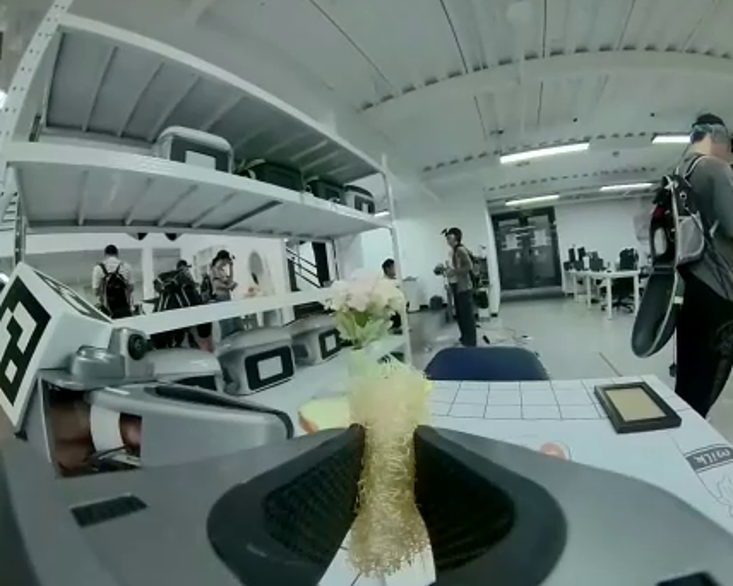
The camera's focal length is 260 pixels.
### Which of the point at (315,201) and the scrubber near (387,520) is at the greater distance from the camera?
Of the point at (315,201) and the scrubber near (387,520), the more remote from the camera is the point at (315,201).

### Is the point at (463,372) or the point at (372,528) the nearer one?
Between the point at (463,372) and the point at (372,528), the one more in the foreground is the point at (372,528).

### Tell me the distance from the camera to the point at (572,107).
Looking through the camera, the point at (572,107) is about 2.152 metres away.

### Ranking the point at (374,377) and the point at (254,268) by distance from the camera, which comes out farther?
In this photo, of the point at (374,377) and the point at (254,268), the more distant one is the point at (254,268).

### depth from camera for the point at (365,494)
From the viewpoint of this photo, the point at (365,494) is 0.096 metres away.

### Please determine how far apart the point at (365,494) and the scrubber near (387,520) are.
The distance from the point at (365,494) to the scrubber near (387,520) is 0.017 metres.

